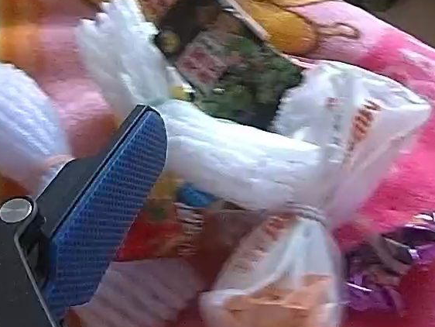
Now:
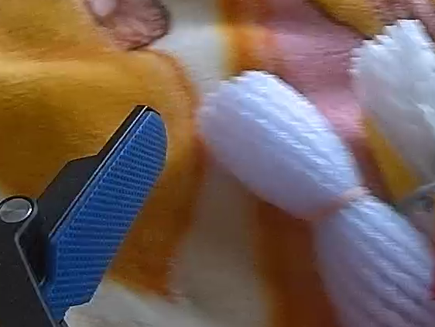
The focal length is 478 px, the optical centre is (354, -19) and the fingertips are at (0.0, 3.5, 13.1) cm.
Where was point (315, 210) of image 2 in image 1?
[30, 178]
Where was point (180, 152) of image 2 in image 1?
out of view
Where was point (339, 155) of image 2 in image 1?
[44, 126]
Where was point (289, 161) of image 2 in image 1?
[3, 136]
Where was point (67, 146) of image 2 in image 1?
out of view
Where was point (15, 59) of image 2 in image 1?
out of view
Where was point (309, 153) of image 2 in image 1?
[17, 126]
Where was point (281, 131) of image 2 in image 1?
out of view
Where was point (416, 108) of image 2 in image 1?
[118, 78]
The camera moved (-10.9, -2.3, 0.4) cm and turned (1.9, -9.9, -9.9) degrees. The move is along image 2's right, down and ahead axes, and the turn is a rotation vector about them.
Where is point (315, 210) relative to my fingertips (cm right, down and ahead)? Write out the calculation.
Match in image 1: (30, 178)
Lens distortion: too large to triangulate
Depth ≈ 17.3 cm
Right of the camera ≈ -1.5 cm
Down from the camera ≈ 9.0 cm
Offset = (right, down, depth) - fingertips = (-1.5, 9.0, 17.3) - (0.0, 3.5, 13.1) = (-1.5, 5.5, 4.2) cm
Would closing now pinch that exact spot? no
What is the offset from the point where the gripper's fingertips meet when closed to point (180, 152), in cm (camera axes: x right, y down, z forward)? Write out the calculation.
Match in image 1: out of view, so can't triangulate
Depth ≈ 19.1 cm
Right of the camera ≈ -7.6 cm
Down from the camera ≈ 7.5 cm
Offset = (right, down, depth) - fingertips = (-7.6, 7.5, 19.1) - (0.0, 3.5, 13.1) = (-7.6, 4.0, 6.0) cm
Would closing now pinch that exact spot? no
